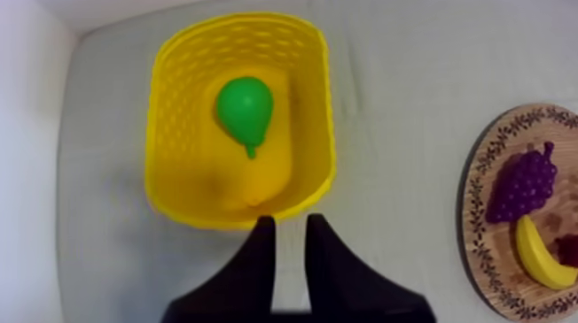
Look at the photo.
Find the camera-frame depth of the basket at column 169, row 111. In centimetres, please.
It's about 38 centimetres away.
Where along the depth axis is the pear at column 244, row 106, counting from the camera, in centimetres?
That's 38 centimetres.
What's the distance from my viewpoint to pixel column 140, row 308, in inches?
Looks like 16 inches.
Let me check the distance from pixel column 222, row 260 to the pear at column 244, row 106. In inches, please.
~8 inches
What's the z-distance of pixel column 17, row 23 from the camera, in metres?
0.38 metres from the camera.
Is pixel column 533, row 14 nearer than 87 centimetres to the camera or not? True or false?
true
